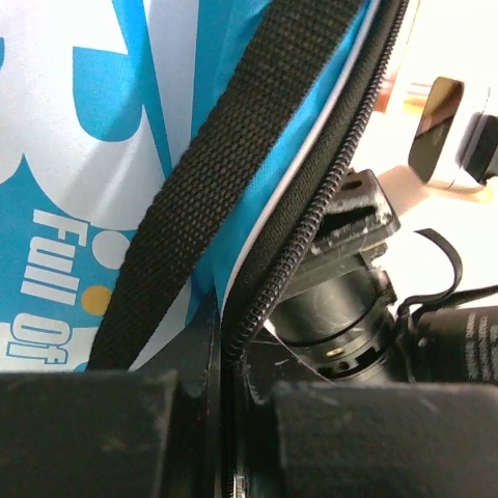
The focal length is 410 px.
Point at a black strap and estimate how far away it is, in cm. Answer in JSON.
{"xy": [298, 35], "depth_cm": 9.9}
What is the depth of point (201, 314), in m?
0.119
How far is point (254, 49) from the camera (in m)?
0.101
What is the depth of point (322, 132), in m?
0.105
